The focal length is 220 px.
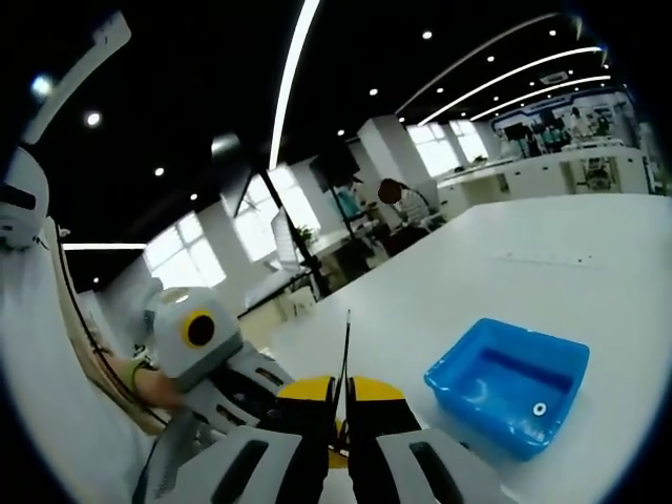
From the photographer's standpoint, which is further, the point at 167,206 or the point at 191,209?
the point at 191,209

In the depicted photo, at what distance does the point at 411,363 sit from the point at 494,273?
0.285 m

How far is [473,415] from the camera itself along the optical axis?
155 millimetres

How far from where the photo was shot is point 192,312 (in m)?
0.121

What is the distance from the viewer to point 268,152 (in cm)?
348.5

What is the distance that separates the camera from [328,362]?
41.3 centimetres

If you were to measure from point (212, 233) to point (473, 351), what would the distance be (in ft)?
14.803

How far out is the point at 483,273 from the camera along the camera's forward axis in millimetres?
427

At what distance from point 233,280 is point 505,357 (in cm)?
442.3

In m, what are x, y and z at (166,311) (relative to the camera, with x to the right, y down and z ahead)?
(-0.114, 0.028, 0.112)

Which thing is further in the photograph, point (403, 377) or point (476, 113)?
point (476, 113)

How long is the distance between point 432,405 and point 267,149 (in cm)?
411.0

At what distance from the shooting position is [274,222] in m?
0.928

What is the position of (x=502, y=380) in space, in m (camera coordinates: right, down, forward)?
(0.198, 0.134, 0.188)

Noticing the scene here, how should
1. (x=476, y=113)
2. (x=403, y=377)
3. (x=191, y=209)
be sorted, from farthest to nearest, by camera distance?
1. (x=476, y=113)
2. (x=191, y=209)
3. (x=403, y=377)

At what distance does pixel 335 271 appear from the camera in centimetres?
305.2

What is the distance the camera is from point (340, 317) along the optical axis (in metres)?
0.584
